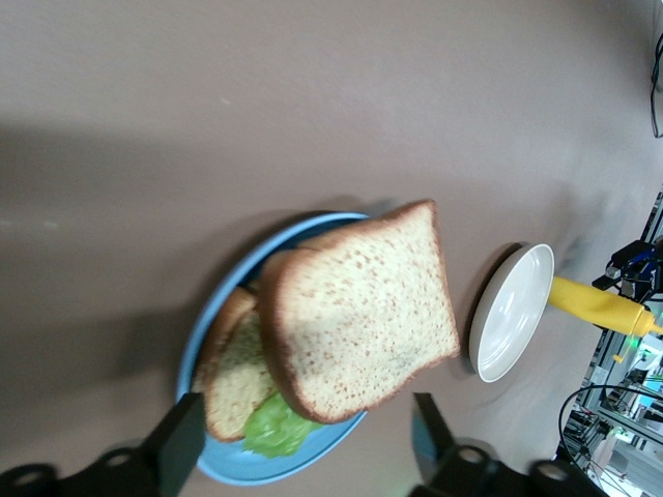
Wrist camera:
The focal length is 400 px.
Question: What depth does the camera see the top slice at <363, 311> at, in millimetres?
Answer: approximately 227 mm

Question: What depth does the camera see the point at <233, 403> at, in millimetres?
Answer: approximately 225 mm

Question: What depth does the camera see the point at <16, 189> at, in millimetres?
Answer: approximately 155 mm

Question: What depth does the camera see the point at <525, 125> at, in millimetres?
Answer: approximately 433 mm

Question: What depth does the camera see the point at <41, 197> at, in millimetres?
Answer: approximately 161 mm

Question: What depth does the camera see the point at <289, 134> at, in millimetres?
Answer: approximately 233 mm

